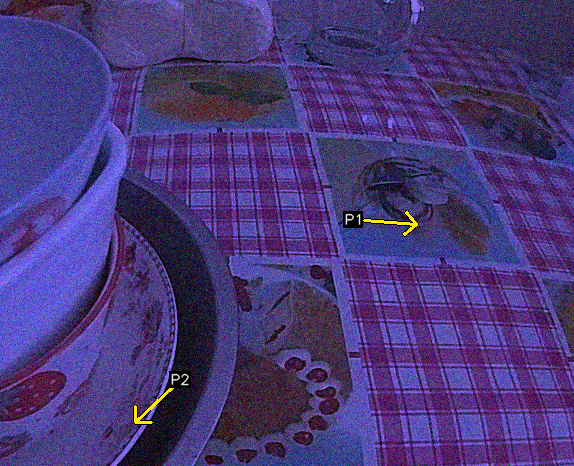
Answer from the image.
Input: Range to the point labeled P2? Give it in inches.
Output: Depth: 6.2 in.
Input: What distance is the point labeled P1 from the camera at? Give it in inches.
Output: Its depth is about 12.9 in.
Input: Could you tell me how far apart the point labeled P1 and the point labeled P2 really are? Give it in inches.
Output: My estimate is 8.7 in.
